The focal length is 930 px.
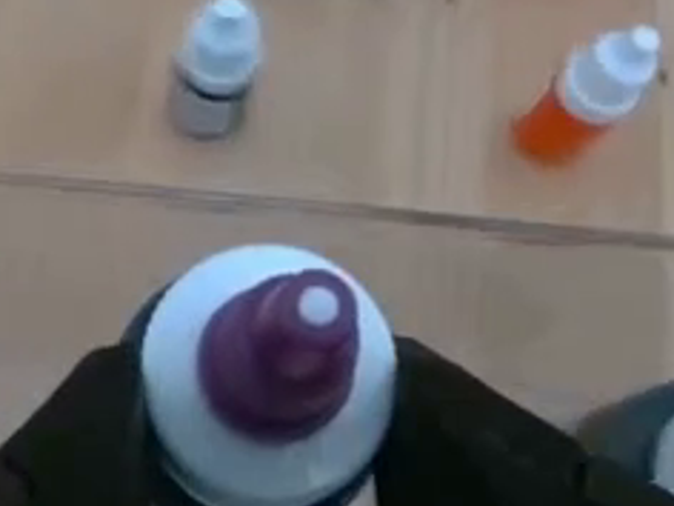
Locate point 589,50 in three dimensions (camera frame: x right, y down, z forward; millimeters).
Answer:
(56, -46, 221)

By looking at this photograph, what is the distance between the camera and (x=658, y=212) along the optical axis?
10.02 inches

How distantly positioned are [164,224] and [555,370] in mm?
100

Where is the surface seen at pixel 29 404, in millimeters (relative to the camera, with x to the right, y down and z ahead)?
(-70, 35, 202)

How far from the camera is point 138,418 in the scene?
0.083m

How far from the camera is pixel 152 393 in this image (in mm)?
92

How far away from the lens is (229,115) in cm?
22.5

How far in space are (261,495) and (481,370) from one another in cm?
14.3

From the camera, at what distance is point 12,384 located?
0.202 metres

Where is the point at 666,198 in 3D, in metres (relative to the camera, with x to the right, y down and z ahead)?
(0.083, -0.014, 0.257)

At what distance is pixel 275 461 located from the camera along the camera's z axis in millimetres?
93

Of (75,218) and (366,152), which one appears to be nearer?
(75,218)

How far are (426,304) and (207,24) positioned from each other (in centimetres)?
8.7

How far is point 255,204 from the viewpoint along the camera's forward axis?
230 mm

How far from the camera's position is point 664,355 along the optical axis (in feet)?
0.795

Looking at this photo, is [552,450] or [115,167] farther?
[115,167]

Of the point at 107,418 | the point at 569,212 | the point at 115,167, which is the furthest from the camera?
the point at 569,212

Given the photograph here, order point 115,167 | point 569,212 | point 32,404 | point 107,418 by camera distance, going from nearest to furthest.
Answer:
point 107,418
point 32,404
point 115,167
point 569,212

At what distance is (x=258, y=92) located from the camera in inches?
9.42

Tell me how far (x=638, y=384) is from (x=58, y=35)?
168mm

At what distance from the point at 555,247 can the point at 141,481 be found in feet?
0.587

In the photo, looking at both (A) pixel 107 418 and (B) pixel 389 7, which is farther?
(B) pixel 389 7
